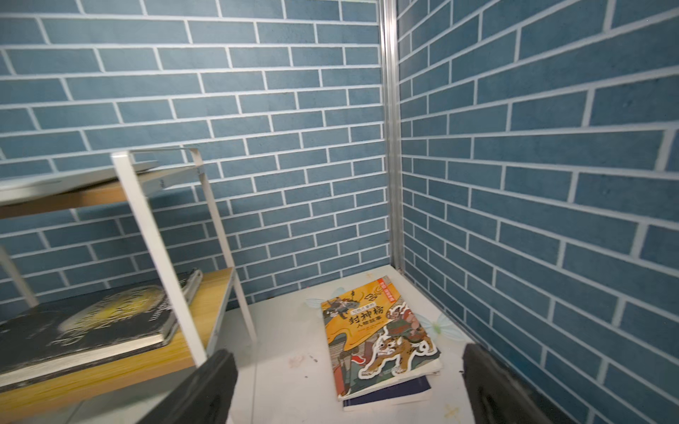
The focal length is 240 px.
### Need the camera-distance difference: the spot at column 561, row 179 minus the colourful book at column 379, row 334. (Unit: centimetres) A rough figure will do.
Roughly -15 cm.

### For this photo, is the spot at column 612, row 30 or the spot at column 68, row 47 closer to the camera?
Pretty sure it's the spot at column 612, row 30.

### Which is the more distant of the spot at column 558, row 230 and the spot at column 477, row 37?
The farther one is the spot at column 477, row 37.

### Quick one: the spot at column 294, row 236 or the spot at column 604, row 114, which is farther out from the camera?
Farther: the spot at column 294, row 236

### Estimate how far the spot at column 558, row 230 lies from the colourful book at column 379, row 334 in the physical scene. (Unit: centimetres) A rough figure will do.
Around 32 cm, point to point.

